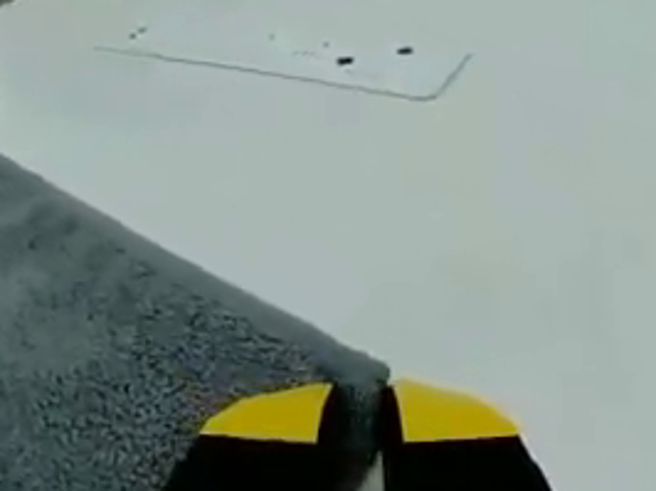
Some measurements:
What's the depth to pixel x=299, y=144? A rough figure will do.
23 centimetres
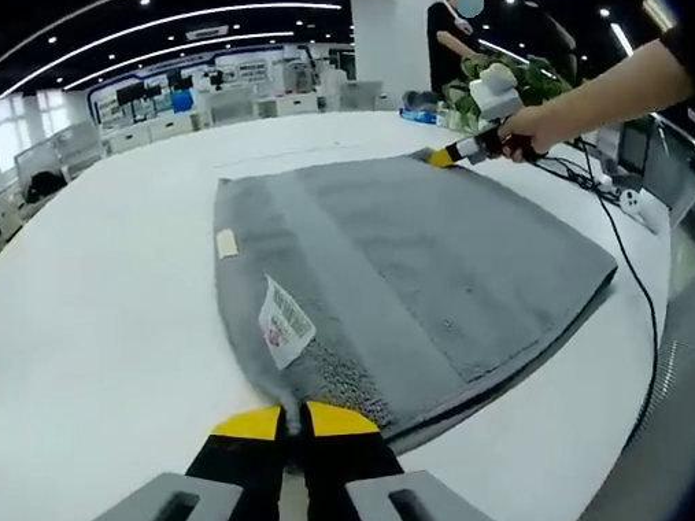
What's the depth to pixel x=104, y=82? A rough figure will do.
360 centimetres
